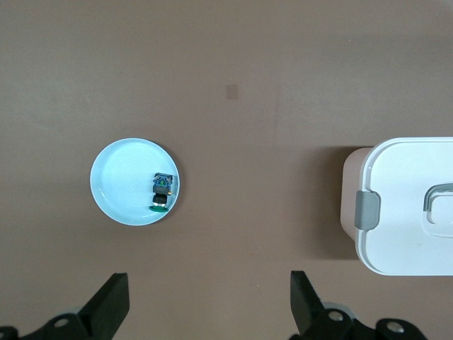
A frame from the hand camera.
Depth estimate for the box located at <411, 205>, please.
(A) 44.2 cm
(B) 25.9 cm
A
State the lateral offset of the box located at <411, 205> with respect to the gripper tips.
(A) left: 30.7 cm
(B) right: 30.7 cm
B
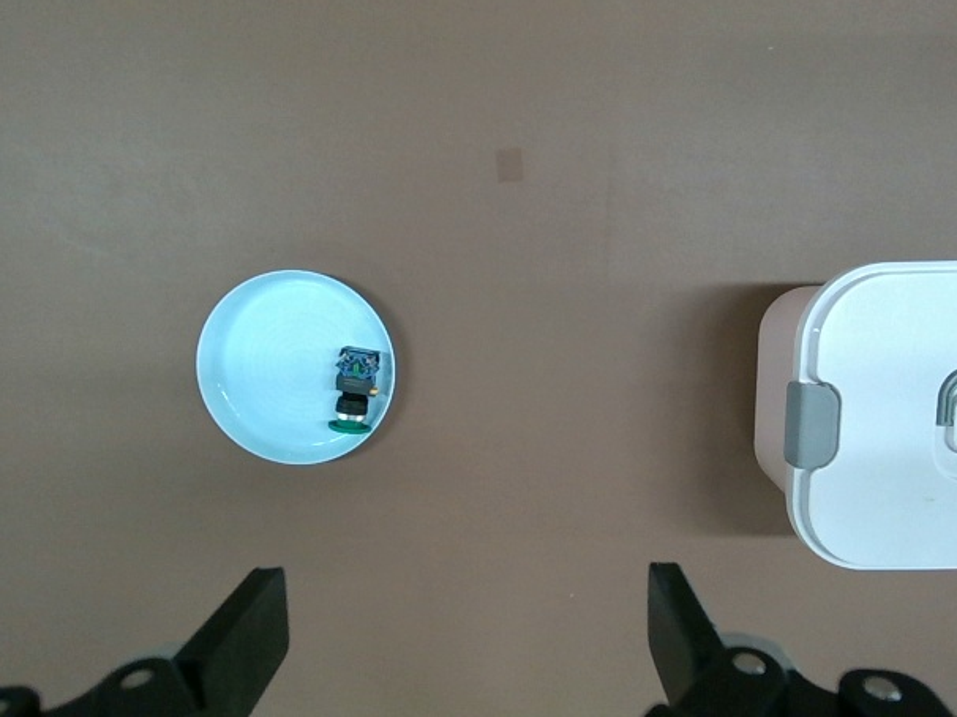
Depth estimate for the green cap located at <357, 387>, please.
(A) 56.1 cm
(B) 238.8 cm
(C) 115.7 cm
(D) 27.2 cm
A
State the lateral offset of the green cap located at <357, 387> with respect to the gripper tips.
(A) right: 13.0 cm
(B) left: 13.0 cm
B
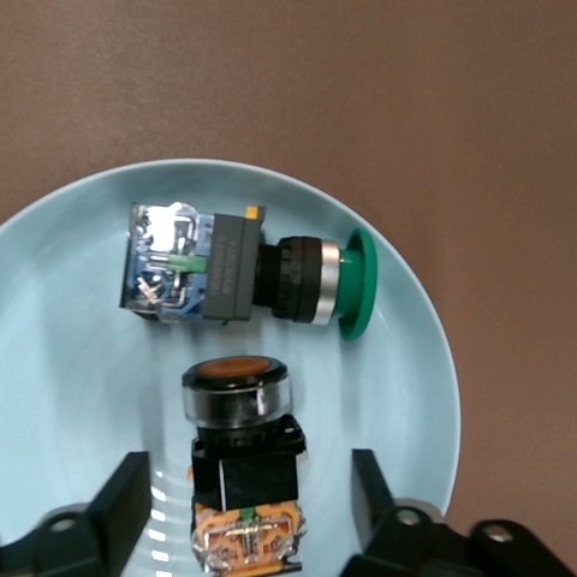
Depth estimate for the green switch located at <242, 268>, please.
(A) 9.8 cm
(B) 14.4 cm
B
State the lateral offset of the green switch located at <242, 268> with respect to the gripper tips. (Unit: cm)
Left: 0.2 cm
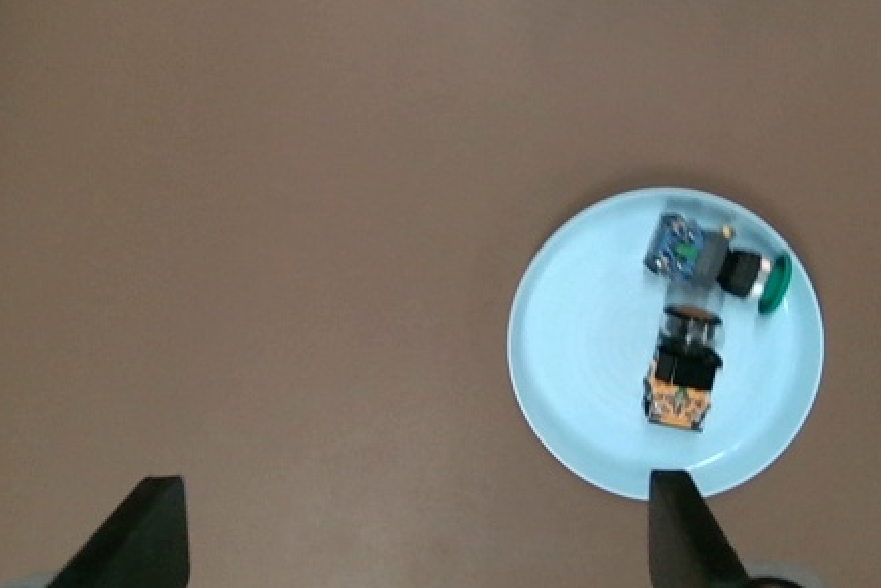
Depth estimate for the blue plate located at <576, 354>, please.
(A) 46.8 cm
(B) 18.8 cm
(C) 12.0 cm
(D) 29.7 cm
A
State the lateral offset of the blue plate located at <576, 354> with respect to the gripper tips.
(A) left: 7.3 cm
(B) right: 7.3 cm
B
